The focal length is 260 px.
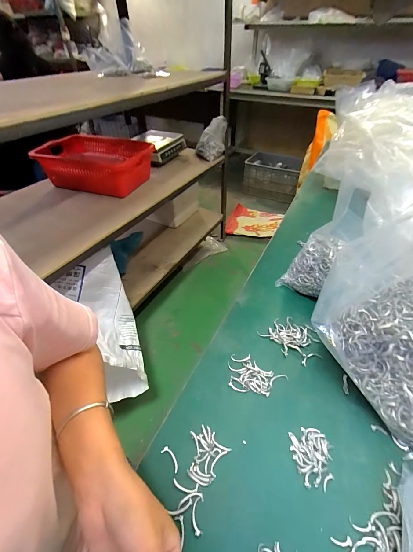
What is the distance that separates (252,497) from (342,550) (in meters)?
0.094

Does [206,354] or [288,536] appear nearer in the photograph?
[288,536]

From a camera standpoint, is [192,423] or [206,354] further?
[206,354]

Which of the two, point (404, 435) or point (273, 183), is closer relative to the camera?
point (404, 435)

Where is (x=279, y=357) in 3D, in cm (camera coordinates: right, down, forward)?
(11.6, 13.0, 41.2)

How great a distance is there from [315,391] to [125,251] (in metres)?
1.057

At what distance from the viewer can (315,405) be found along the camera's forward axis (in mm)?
362

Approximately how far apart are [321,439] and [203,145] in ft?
4.696

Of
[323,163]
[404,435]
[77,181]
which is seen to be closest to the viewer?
[404,435]

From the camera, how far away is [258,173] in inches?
85.95

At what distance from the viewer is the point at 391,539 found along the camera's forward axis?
0.262 meters

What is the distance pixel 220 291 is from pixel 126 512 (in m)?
1.453

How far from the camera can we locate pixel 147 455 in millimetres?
315

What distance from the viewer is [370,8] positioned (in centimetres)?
183.1

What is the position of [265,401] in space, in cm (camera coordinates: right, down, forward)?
(8.3, 17.7, 36.5)

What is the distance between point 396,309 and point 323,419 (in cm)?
17.6

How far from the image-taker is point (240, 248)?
5.948 feet

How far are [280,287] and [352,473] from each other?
311 millimetres

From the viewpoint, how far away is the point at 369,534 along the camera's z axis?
0.874 feet

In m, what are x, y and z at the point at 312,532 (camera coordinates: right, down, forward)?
(0.111, 0.267, 0.269)

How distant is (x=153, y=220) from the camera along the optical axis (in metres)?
1.730

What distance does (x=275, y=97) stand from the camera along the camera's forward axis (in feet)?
6.770

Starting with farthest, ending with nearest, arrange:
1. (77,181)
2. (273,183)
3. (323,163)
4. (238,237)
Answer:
1. (273,183)
2. (238,237)
3. (77,181)
4. (323,163)
